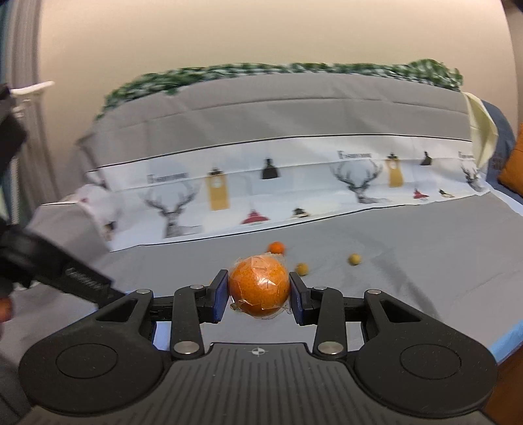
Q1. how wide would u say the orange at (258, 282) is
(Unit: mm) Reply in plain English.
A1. The breadth of the orange at (258, 282) is about 30 mm.

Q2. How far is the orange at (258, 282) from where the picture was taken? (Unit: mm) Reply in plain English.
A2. The depth of the orange at (258, 282) is 116 mm.

